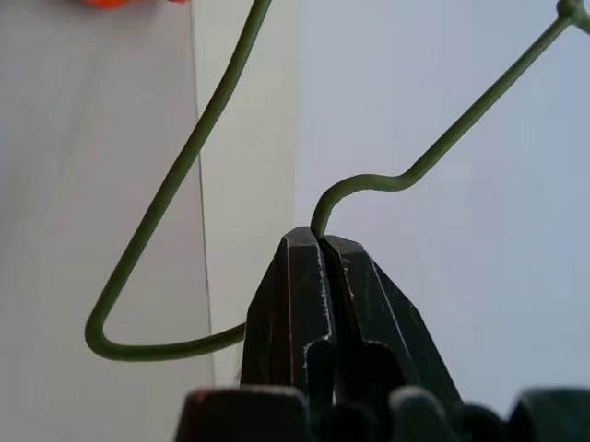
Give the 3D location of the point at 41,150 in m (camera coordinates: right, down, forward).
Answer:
(-0.138, -0.039, 0.198)

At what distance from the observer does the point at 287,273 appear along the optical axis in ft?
0.23

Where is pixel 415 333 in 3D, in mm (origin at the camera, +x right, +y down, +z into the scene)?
(22, 20, 62)

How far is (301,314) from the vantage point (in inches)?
2.41

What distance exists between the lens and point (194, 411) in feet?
0.15

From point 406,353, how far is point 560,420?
0.02 meters

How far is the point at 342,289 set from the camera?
68 mm

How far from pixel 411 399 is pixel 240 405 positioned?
0.03 metres

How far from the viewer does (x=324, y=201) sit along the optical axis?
102 millimetres

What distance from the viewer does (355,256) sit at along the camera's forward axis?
7.5cm

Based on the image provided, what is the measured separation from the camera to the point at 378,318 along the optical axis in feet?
0.20

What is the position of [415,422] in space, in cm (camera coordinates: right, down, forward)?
(1.7, 2.8, 5.0)

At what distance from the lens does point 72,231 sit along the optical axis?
8.81 inches

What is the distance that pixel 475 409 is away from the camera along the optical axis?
0.174 feet
